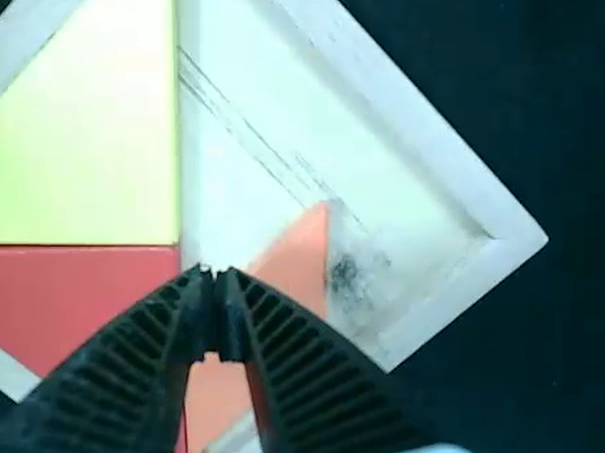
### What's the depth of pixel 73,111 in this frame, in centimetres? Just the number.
13.1

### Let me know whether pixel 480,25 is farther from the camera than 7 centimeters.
yes

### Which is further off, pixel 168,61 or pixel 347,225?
pixel 347,225

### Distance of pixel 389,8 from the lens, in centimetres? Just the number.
13.6

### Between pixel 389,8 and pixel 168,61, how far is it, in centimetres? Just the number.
5.1

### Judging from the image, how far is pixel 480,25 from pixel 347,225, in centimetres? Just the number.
5.5

